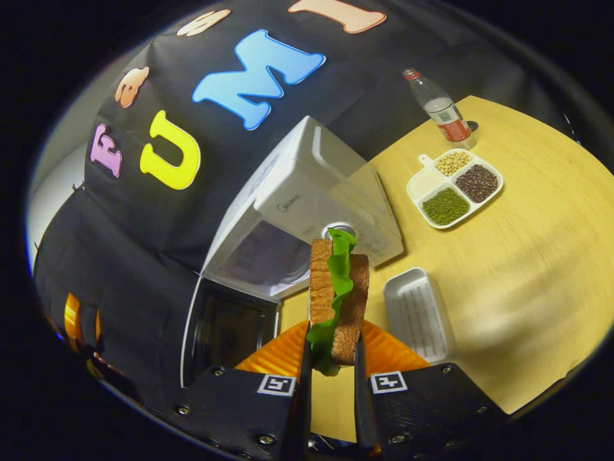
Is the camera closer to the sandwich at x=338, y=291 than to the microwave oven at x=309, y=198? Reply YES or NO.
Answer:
YES.
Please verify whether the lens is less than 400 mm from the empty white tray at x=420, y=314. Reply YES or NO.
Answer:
YES.
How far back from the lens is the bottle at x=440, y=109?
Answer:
Around 223 mm.
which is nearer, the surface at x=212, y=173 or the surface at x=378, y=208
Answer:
The surface at x=378, y=208.
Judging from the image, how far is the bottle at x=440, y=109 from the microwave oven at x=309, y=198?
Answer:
Around 280 mm.
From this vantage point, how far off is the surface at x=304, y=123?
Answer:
Around 344 mm.
